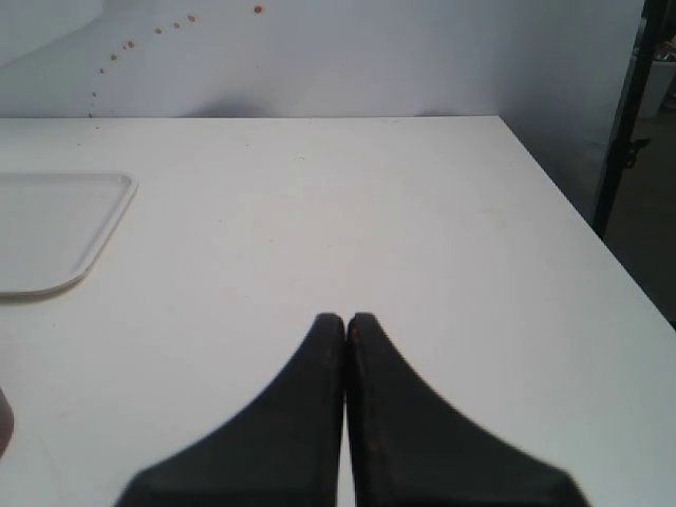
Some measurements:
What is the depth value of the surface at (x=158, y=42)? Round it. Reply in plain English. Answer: The surface at (x=158, y=42) appears at a camera distance of 26 inches.
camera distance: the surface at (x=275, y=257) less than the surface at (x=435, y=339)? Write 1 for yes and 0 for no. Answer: 0
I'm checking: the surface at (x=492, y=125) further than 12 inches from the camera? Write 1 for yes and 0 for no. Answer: 1
